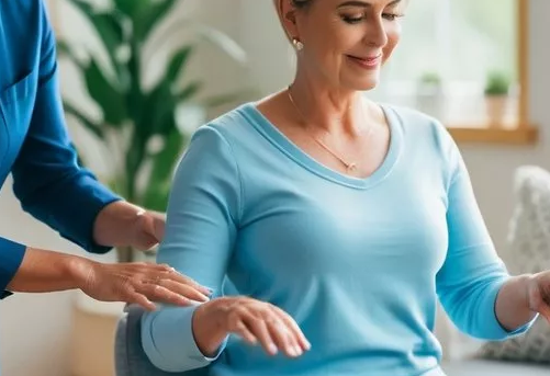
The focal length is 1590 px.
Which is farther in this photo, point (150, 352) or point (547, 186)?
point (547, 186)

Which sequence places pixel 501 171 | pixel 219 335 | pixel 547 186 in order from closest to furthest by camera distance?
pixel 219 335 < pixel 547 186 < pixel 501 171

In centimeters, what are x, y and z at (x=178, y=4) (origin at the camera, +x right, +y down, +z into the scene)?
(-32, -60, 519)

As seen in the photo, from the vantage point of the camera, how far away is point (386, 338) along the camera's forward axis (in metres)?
2.05

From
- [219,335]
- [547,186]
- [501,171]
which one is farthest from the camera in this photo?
[501,171]

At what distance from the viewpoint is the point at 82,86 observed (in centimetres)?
504

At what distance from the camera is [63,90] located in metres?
5.02

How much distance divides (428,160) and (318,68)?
20cm

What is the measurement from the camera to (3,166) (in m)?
2.08

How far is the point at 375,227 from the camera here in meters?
2.06

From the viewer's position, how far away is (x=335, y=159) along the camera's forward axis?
213 cm

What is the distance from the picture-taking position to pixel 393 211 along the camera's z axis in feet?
6.83

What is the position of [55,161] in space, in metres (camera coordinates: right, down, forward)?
(-0.30, -0.04, 2.20)

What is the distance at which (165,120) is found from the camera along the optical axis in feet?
15.6

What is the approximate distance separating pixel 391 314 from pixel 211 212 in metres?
0.27

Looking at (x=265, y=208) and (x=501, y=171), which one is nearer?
(x=265, y=208)

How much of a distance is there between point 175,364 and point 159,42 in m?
3.26

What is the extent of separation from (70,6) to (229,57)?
0.60 metres

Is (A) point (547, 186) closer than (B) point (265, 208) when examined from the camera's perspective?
No

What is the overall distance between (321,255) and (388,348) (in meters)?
0.15

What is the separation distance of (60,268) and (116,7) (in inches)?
116

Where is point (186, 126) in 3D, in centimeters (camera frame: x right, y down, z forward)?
(-27, -18, 475)

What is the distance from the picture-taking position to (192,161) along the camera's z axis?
80.9 inches
